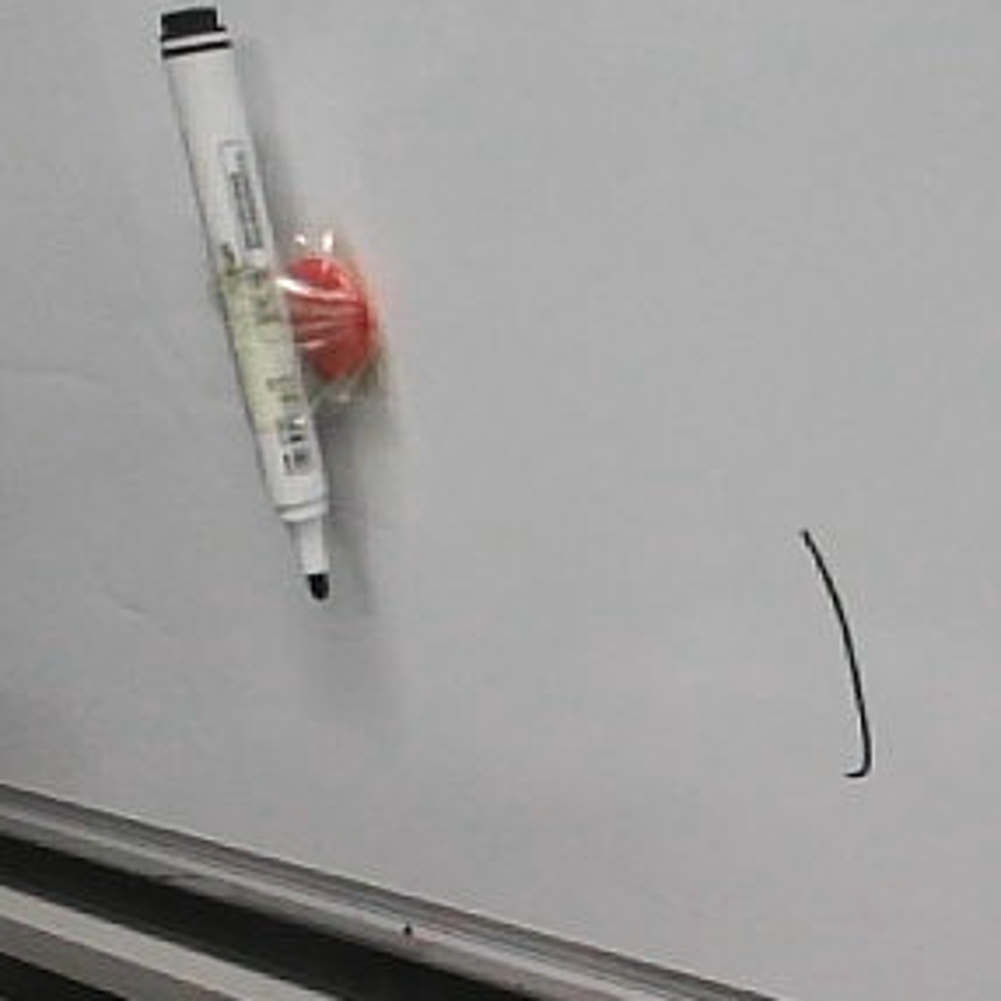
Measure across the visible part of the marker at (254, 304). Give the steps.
True span: about 13.7 cm
Edges: (188, 12), (321, 595)
Span in the image = sqrt((321 - 188)^2 + (595 - 12)^2) = 598 px
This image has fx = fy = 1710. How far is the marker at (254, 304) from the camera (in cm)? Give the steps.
Depth = focal length * true span / span in the image = 1710 * 13.7 / 598 = 39.2 cm
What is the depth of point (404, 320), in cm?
39.9
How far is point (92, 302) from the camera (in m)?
0.463
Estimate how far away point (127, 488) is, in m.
0.486
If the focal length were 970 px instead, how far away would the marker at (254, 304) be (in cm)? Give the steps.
Depth = focal length * true span / span in the image = 970 * 13.7 / 598 = 22.2 cm
